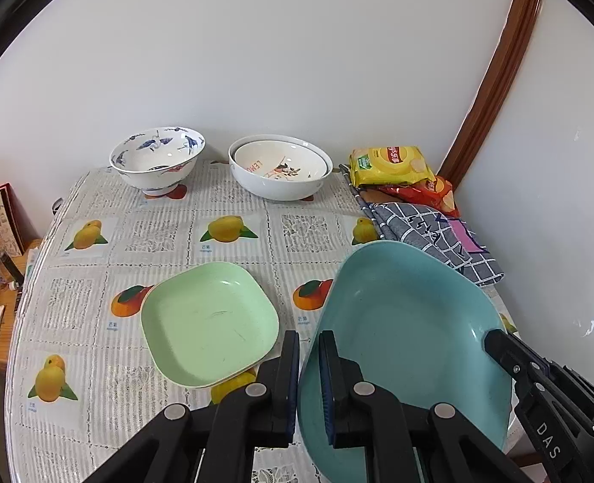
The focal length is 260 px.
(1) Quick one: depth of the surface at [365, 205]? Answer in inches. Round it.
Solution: 21 inches
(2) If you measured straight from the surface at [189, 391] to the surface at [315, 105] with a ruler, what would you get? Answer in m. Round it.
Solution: 0.57 meters
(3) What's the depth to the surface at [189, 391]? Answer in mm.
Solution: 228 millimeters
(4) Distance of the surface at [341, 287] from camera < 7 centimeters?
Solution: Nope
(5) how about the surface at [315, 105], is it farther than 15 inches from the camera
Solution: Yep
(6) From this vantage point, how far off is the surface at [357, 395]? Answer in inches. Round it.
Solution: 3 inches
